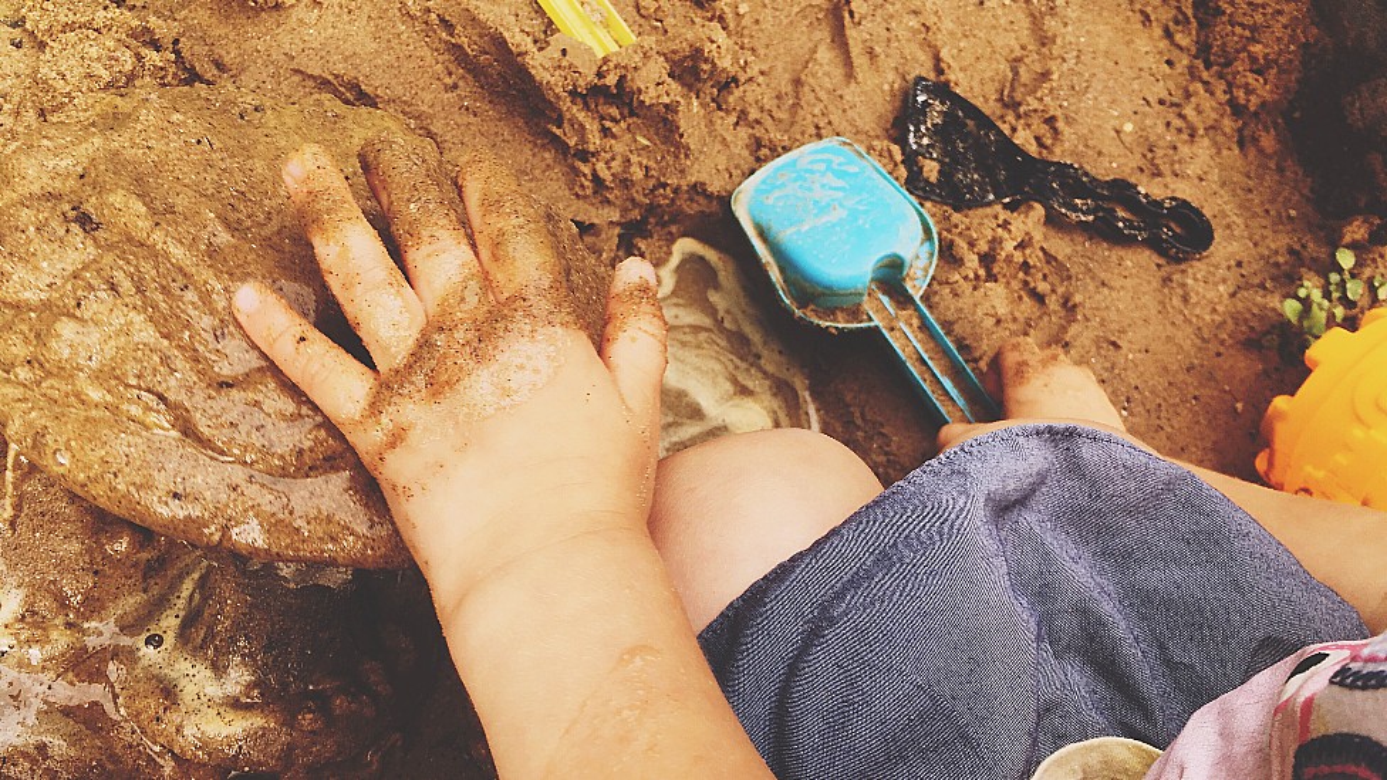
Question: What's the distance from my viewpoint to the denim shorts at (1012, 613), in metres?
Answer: The camera is 0.323 metres from the denim shorts at (1012, 613).

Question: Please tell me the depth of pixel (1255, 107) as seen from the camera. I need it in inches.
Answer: 21.1 inches or so.

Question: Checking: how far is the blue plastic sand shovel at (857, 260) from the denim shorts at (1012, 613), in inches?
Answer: roughly 7.4 inches

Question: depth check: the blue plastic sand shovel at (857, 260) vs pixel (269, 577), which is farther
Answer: The blue plastic sand shovel at (857, 260) is more distant.

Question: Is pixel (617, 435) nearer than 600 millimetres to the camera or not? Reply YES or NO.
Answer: YES

